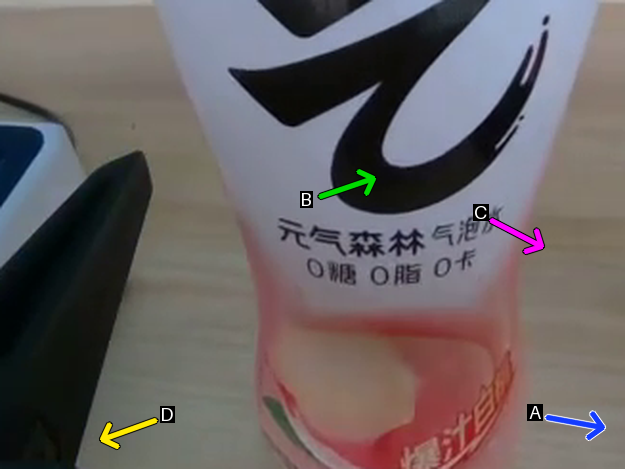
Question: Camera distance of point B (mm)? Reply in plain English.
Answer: Around 81 millimeters.

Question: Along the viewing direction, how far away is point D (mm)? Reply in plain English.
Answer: Close to 194 millimeters.

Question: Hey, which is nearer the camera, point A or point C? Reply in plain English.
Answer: It's point A.

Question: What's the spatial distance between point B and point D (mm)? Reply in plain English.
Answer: My estimate is 150 millimeters.

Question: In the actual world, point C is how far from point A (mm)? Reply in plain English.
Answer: It comes to 75 millimeters.

